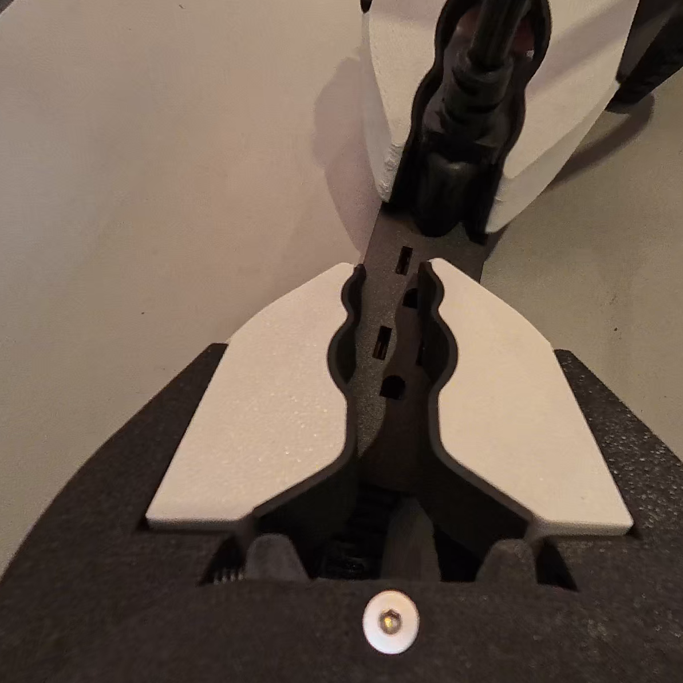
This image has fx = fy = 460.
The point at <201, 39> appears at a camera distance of 8.2 inches.
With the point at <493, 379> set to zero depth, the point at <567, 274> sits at 3.3 inches.
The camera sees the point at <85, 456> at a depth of 6.1 inches.
